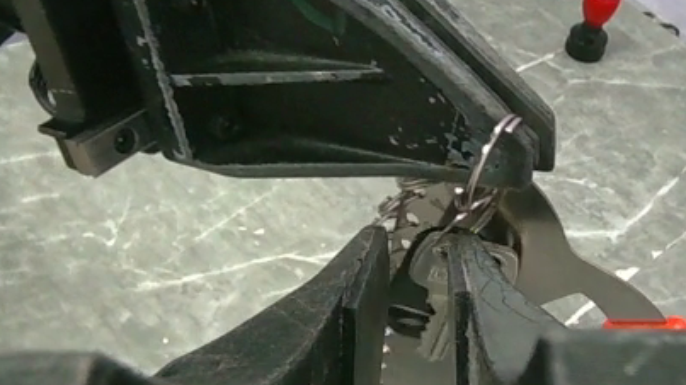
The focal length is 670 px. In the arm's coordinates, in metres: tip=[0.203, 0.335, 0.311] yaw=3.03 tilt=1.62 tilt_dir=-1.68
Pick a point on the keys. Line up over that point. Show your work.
Keys: at (433, 270)
Going straight down, the gripper lands at: (427, 254)
Gap right in the image ≈ 0.002 m
Gap up in the image ≈ -0.003 m
Image right, in the arm's axes = (cos(yaw), sin(yaw)) = (cos(3.03), sin(3.03)) = (-0.994, 0.111)
Image up, in the arm's axes = (-sin(yaw), cos(yaw)) = (-0.111, -0.994)
Move = gap right × image right + gap up × image up = 0.002 × (-0.994, 0.111) + (-0.003) × (-0.111, -0.994) = (-0.002, 0.003) m
New position = tip + move = (0.203, 0.335) + (-0.002, 0.003) = (0.201, 0.338) m
Length of the move = √((-0.002)² + 0.003²) = 0.004 m
Already lined up (within 0.02 m)? 0.004 < 0.02, so yes
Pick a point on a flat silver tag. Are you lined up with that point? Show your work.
Flat silver tag: at (559, 251)
Going straight down, the gripper lands at: (427, 254)
Gap right in the image ≈ 0.032 m
Gap up in the image ≈ 0.004 m
Image right, in the arm's axes = (cos(yaw), sin(yaw)) = (cos(3.03), sin(3.03)) = (-0.994, 0.111)
Image up, in the arm's axes = (-sin(yaw), cos(yaw)) = (-0.111, -0.994)
Move = gap right × image right + gap up × image up = 0.032 × (-0.994, 0.111) + 0.004 × (-0.111, -0.994) = (-0.032, 0.000) m
New position = tip + move = (0.203, 0.335) + (-0.032, 0.000) = (0.171, 0.335) m
Length of the move = √((-0.032)² + 0.000²) = 0.032 m
Lined up (within 0.02 m)? 0.032 ≥ 0.02, so no
